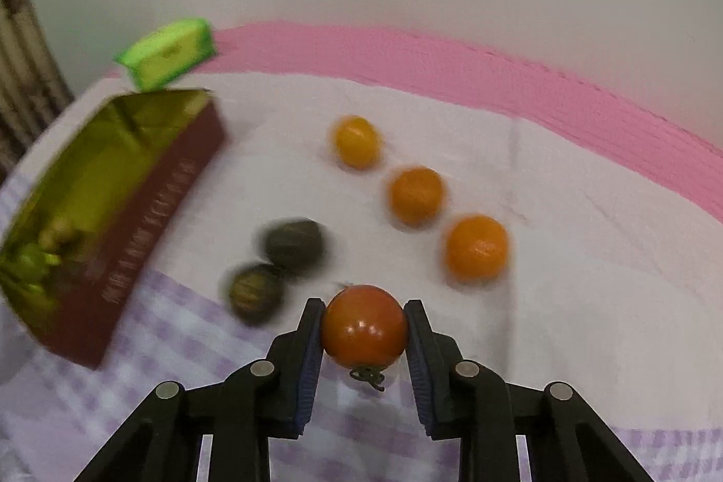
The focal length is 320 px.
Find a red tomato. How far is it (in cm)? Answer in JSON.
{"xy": [364, 326], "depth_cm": 9.7}
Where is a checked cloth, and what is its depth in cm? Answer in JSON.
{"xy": [362, 470], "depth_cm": 12.5}
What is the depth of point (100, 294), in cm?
14.9
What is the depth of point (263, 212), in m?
0.216
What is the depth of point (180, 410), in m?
0.059
